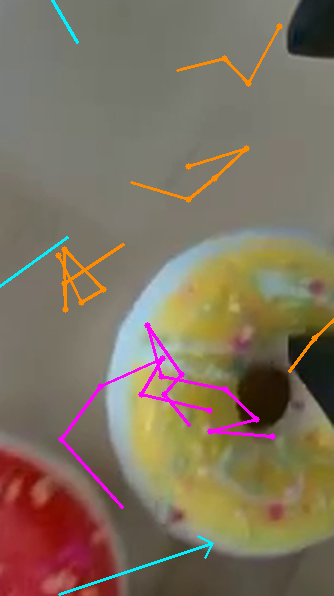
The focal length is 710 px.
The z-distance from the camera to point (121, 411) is 10.6cm.
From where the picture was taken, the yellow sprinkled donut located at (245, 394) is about 11.3cm away.
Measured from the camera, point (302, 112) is 12.3cm away.
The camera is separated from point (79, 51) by 11.3cm.
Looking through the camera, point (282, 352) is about 11.0cm away.
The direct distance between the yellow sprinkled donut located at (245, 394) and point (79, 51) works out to 6.1cm.
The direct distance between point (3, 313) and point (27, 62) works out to 4.0cm.
